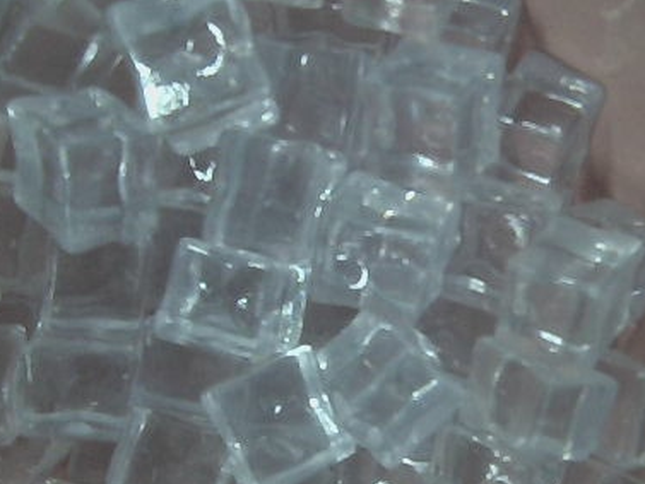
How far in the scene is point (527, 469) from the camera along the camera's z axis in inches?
6.38

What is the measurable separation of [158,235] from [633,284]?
9.8cm

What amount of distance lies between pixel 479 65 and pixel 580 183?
0.136ft

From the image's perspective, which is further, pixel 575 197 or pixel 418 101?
pixel 575 197

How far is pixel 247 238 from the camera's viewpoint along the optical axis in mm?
159

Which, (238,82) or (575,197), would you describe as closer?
(238,82)

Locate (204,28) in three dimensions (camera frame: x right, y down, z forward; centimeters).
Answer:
(-2.2, -4.0, 15.8)

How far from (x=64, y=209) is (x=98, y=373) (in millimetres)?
34

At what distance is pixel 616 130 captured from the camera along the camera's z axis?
0.169 m

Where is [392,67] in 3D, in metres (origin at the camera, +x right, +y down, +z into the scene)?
(0.014, -0.034, 0.160)

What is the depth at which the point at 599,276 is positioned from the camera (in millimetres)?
151

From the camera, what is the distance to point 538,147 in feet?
0.552

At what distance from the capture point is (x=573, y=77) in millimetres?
166

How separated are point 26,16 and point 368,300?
83 mm

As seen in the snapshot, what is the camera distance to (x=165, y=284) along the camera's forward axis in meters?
0.163

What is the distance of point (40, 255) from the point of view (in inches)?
6.53

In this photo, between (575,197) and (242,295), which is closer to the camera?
(242,295)

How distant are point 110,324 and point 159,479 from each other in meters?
0.034

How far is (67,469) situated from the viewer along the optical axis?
6.69 inches

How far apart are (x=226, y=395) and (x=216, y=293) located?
0.021 m

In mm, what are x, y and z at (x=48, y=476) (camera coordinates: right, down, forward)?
(-57, 49, 170)
